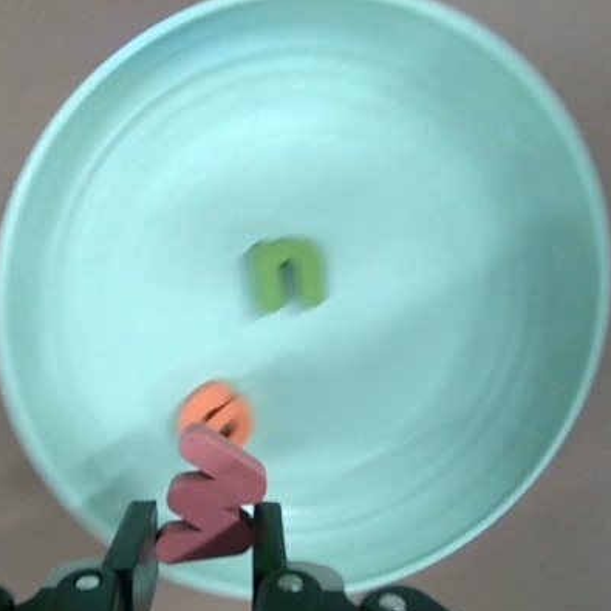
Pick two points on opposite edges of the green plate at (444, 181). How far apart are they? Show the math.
Real span ≈ 19.7 cm
Opposite edges: (4, 213), (605, 338)
Apparent span = √((605 - 4)² + (338 - 213)²) = 614 px
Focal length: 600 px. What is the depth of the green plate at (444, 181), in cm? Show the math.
Depth = focal length × real span / apparent span = 600 × 19.7 / 614 = 19.3 cm
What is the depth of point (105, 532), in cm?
19.8
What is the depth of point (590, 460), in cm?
24.3
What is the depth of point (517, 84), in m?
0.18
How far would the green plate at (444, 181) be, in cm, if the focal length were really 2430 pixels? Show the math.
Depth = focal length × real span / apparent span = 2430 × 19.7 / 614 = 78.0 cm
